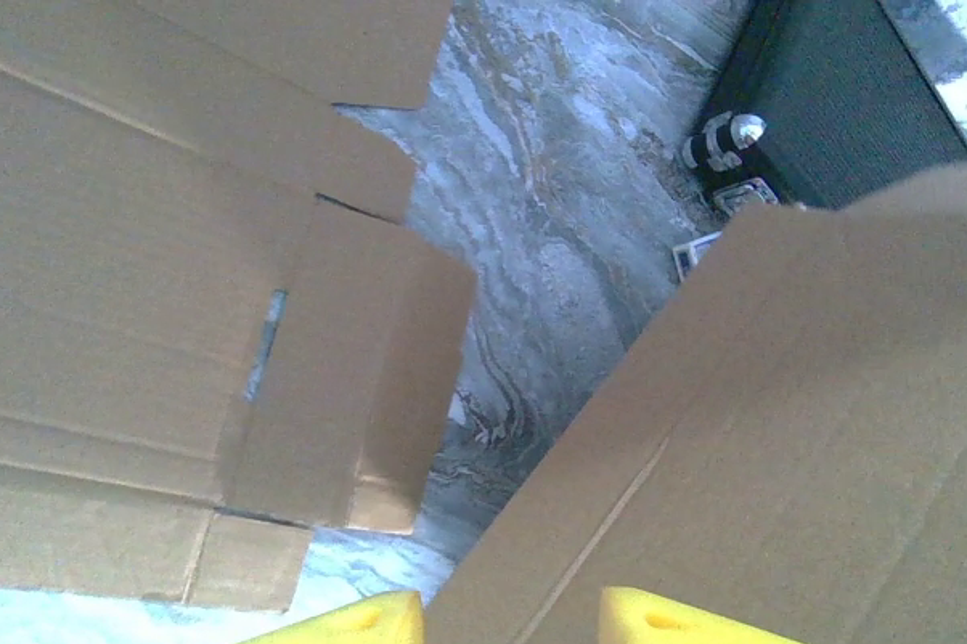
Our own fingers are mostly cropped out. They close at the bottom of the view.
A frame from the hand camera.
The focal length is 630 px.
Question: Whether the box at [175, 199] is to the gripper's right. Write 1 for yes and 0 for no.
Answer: 0

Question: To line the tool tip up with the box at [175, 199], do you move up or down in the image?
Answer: Camera frame says up.

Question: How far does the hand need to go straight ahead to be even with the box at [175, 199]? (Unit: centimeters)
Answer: It's 22.8 cm.

